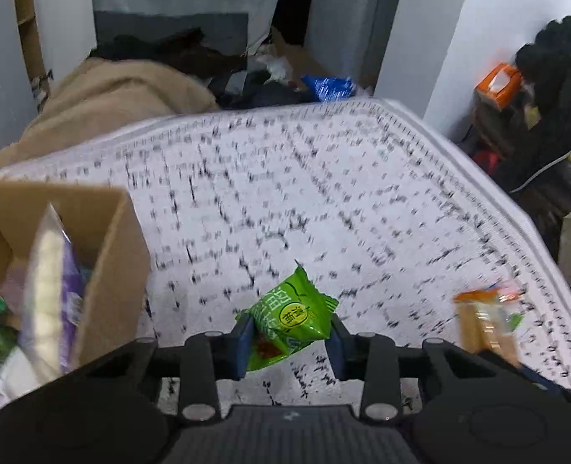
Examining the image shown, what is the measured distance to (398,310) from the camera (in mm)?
234

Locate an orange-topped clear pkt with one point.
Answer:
(489,323)

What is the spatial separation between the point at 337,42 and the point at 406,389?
1.341m

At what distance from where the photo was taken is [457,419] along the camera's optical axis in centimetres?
5.1

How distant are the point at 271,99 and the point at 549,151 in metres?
1.031

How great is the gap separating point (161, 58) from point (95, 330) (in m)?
1.346

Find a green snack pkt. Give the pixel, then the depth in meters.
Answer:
(290, 323), 0.123 meters

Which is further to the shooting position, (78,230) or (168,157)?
(168,157)

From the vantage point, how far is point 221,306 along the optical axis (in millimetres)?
230

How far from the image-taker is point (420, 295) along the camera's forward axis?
0.245m

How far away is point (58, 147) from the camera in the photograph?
1.321 ft

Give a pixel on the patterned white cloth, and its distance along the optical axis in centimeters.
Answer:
(295,185), 32.1 centimeters

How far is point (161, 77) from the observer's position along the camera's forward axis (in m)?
0.653

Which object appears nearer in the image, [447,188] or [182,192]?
[182,192]

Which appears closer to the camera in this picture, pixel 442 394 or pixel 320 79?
pixel 442 394

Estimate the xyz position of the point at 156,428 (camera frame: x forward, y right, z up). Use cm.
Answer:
(5.1, -2.7, -4.0)

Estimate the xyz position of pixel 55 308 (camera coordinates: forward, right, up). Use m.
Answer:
(0.136, -0.130, -0.041)

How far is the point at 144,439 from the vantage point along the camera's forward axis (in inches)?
1.84

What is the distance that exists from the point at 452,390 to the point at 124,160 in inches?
14.27

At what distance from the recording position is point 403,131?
408 mm
